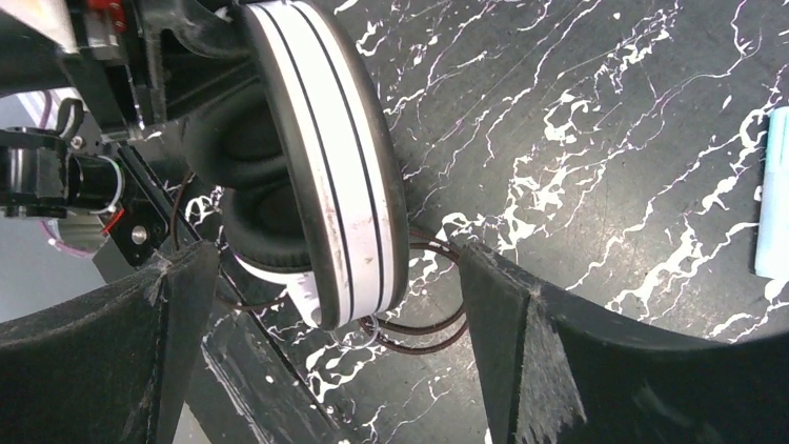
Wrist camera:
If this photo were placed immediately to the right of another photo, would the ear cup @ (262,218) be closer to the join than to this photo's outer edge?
yes
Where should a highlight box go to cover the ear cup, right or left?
left
